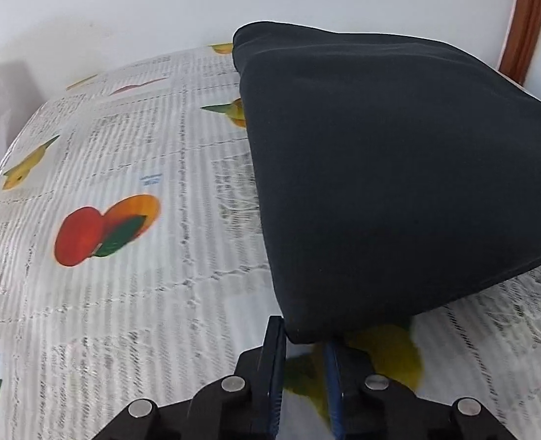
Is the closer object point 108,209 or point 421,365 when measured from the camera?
point 421,365

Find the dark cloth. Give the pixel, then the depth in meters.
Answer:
(405, 182), 0.126 meters

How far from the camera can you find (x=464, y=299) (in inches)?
5.30

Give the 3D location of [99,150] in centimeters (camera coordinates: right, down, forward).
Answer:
(-15.7, -6.6, 24.2)

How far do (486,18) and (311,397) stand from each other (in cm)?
78.1

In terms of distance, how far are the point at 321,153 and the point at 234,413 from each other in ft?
0.379

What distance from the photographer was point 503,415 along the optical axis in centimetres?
8.8

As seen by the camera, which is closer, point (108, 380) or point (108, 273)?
point (108, 380)

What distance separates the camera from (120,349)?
125 mm

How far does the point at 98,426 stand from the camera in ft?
0.319

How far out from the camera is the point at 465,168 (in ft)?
0.420

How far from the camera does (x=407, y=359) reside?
116 mm

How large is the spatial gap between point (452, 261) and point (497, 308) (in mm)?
64

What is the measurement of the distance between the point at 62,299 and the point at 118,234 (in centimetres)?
5.5

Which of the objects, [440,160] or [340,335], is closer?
[340,335]

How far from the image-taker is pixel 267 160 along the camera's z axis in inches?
5.73

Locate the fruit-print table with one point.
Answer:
(110, 300)

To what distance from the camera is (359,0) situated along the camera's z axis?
414mm

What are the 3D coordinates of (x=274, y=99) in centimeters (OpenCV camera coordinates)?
(0.1, -7.4, 17.6)
